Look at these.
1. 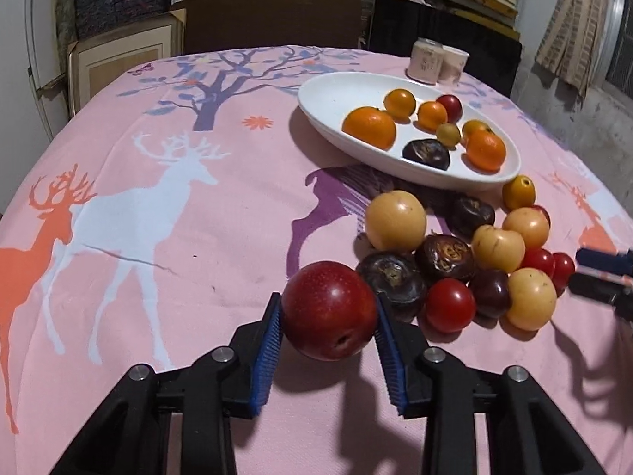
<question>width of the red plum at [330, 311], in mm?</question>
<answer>34</answer>
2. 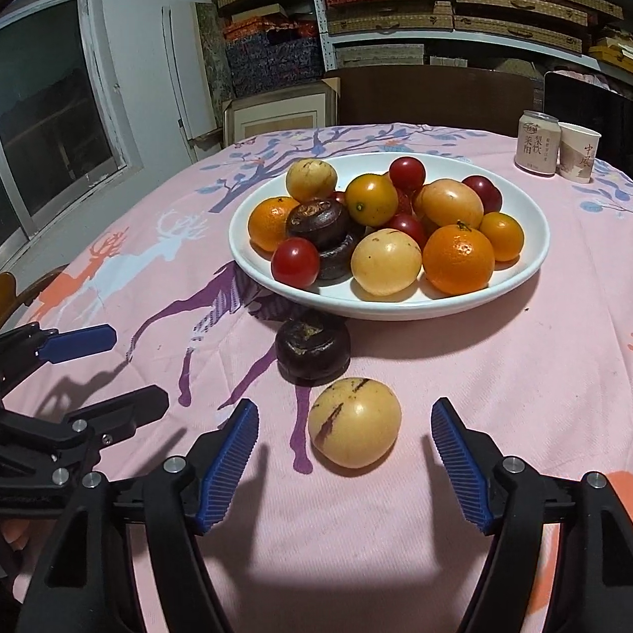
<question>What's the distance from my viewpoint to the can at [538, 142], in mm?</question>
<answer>311</answer>
